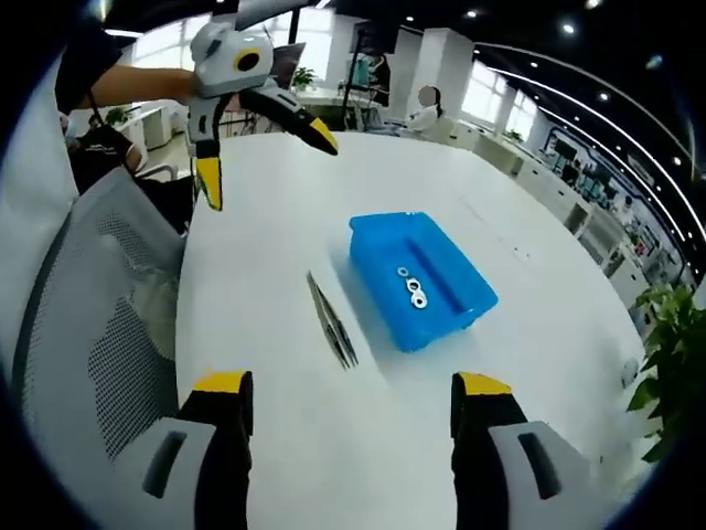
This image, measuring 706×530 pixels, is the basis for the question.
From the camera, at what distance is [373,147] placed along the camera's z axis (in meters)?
0.671

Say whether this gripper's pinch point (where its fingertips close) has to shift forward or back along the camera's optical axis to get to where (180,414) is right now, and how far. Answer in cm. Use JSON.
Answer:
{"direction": "back", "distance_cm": 7.7}

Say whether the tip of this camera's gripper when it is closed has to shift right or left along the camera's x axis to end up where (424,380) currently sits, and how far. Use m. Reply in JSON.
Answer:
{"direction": "right", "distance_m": 0.065}

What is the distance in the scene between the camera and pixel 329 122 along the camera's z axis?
2062mm

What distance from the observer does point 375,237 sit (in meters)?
0.315

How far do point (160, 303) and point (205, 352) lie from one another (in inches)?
4.56

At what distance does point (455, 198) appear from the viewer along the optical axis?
51.4 cm

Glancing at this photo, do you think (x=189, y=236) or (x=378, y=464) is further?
(x=189, y=236)

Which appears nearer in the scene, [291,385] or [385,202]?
[291,385]

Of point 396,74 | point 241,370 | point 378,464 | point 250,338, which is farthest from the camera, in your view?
point 396,74

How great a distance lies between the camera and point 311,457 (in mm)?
144

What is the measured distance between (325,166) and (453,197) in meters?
0.318

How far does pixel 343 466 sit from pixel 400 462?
50mm

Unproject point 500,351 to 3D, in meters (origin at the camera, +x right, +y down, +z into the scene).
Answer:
(0.185, 0.105, 0.244)

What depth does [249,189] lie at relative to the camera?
1.282 ft

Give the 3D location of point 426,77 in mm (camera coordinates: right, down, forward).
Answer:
(1250, -3384, 2932)

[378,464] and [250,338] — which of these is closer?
[378,464]

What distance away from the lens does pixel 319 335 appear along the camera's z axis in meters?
0.227

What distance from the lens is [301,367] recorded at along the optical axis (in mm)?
200

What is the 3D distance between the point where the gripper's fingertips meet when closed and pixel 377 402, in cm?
8.8

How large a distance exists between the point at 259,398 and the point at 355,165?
1.732 ft

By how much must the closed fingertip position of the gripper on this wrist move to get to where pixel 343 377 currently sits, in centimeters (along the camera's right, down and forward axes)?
(-1.5, 3.8, 7.6)

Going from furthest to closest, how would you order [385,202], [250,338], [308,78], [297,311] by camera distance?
[308,78] → [385,202] → [297,311] → [250,338]

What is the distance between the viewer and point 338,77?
2837mm

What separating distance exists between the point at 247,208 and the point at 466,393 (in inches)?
15.11

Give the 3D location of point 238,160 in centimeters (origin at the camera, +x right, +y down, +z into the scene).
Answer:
(-28.8, -27.0, 47.9)

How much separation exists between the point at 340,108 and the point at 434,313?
7.843ft
